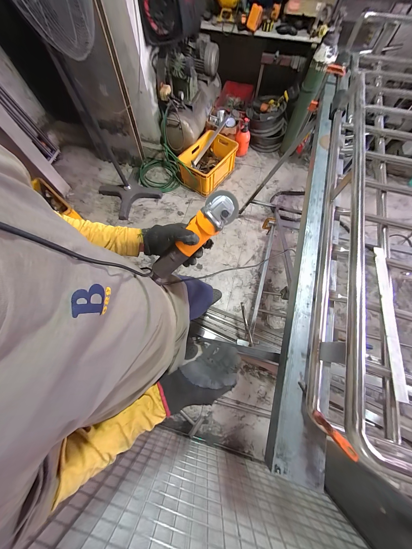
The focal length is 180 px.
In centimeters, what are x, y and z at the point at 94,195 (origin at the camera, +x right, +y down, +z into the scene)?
(-119.2, -85.0, 193.8)

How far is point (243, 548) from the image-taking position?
58.0 cm

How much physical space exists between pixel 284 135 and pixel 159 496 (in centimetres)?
300.7

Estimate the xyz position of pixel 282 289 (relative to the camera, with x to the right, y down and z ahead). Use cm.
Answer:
(64.1, 12.4, 150.8)

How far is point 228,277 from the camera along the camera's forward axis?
5.123 feet

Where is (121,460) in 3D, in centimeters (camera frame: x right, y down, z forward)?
(-37.1, 82.1, 79.7)

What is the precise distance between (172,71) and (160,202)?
99.8 cm

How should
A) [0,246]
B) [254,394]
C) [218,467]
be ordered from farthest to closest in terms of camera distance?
[254,394], [218,467], [0,246]

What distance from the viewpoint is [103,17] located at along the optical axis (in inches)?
45.48

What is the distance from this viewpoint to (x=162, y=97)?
1595mm

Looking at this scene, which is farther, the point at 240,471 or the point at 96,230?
the point at 240,471

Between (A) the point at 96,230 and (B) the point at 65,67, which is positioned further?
(B) the point at 65,67

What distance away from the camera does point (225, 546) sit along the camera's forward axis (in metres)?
0.564

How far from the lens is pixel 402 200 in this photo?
182.6 cm

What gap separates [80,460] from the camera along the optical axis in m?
0.282

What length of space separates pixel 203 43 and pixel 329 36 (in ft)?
3.259

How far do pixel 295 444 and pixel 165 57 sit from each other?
2.388 m

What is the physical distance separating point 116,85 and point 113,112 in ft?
0.646

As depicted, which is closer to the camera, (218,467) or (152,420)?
(152,420)

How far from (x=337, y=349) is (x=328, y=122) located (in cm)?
91.3

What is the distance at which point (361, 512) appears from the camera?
76.6 centimetres

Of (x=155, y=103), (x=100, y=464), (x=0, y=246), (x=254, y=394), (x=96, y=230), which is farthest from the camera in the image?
(x=155, y=103)

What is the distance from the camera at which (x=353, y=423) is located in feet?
0.864
